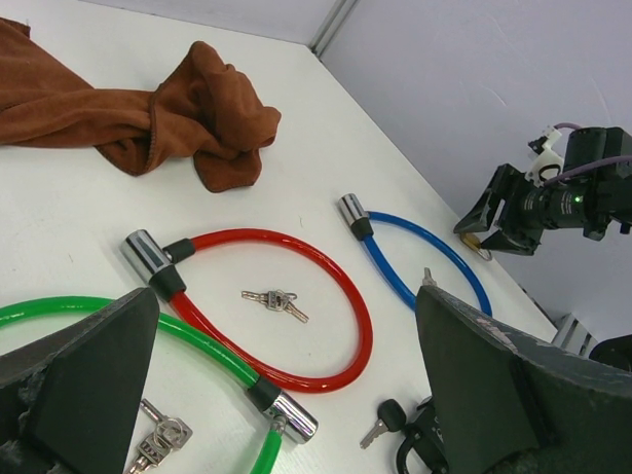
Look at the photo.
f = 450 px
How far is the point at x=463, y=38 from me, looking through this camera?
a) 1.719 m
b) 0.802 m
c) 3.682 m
b

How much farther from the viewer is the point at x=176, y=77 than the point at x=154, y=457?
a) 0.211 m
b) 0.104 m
a

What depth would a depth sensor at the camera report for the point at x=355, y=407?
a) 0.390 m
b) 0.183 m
a

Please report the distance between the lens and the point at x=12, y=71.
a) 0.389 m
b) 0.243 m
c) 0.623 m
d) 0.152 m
a

